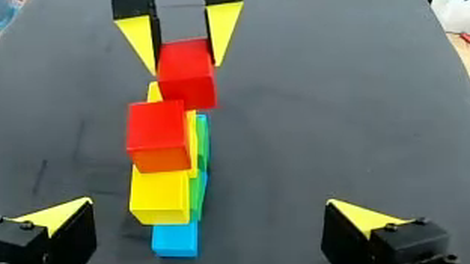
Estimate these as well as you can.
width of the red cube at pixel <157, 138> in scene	32 millimeters.
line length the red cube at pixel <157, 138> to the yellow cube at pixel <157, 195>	35 millimeters.
